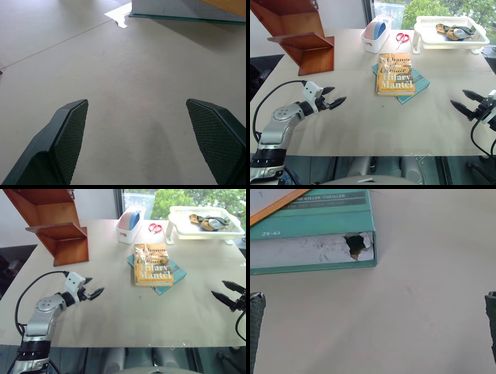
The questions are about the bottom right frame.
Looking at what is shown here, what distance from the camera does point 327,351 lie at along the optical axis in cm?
16.1

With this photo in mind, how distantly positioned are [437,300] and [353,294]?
5.1 cm

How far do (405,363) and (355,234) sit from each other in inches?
3.66

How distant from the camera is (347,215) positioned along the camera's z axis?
0.733 feet

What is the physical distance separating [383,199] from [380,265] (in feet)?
0.34

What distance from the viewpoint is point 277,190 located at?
227mm

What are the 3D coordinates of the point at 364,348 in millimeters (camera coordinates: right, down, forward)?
(-5, 34, 163)

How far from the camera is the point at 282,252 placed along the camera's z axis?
21.5cm

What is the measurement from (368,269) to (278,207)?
8.2 centimetres

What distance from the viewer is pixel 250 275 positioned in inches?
8.59

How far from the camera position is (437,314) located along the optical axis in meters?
0.18

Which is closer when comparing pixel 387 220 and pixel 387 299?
pixel 387 299

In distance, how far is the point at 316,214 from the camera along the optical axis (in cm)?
22.7

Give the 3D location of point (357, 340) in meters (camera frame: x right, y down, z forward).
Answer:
(-0.008, 0.031, 0.167)

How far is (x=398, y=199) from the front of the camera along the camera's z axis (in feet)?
0.97

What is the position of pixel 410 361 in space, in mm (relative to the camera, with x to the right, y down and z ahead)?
(18, 38, 155)

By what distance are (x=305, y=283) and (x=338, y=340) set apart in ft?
0.19

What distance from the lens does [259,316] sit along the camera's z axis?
9.6 centimetres

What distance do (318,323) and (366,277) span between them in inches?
1.88
